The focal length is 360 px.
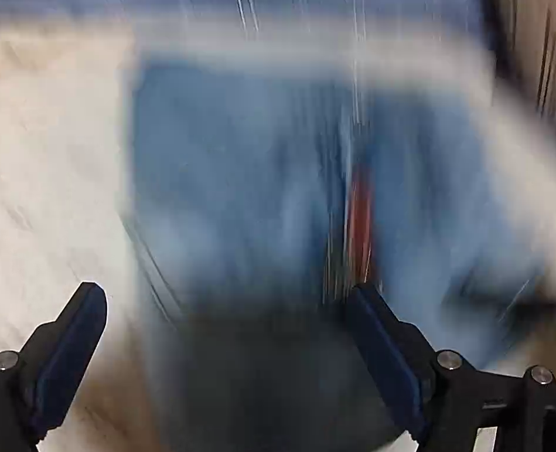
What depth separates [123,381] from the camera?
0.481ft

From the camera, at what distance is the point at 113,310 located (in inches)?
6.41

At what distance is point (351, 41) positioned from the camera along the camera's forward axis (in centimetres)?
43.1

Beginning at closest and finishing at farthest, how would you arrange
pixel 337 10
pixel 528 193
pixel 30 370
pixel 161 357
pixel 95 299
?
pixel 30 370 < pixel 95 299 < pixel 161 357 < pixel 528 193 < pixel 337 10

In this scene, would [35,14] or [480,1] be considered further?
[480,1]

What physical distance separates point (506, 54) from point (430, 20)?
185mm

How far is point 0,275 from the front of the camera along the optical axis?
0.155 m

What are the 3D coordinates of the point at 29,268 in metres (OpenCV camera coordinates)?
(-0.135, 0.027, 0.163)

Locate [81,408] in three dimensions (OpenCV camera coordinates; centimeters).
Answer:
(-8.6, 8.8, 13.3)

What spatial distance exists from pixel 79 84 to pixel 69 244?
0.608 ft

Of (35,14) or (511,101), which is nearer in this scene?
(35,14)

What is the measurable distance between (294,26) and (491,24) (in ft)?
1.422

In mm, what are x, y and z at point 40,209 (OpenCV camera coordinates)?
(-145, -7, 187)

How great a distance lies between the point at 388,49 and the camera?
1.434ft

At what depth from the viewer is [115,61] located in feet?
1.023

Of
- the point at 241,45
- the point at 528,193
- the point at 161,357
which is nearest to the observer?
the point at 161,357

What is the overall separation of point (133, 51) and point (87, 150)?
0.548ft

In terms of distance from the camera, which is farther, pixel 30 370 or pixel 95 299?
pixel 95 299

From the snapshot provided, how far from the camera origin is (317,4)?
43.0cm

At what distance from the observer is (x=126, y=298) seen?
16.7 centimetres

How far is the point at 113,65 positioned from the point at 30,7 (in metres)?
0.178

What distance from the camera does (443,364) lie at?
0.080 metres

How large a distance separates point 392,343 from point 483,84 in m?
0.510
